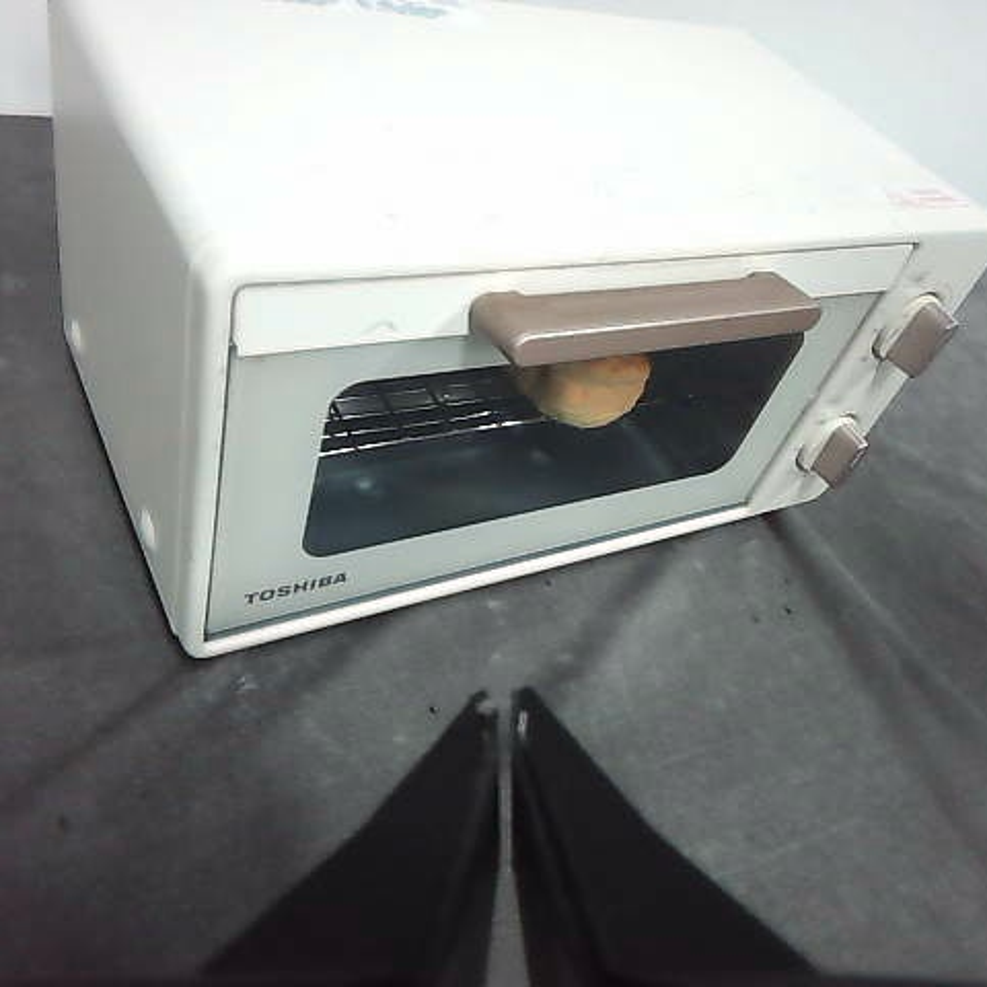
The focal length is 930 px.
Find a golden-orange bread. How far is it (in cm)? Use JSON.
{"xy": [589, 391], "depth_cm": 39.1}
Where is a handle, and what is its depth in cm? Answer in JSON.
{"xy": [539, 330], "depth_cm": 28.0}
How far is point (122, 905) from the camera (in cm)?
31.3
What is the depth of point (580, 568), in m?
0.484
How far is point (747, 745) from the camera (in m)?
0.432
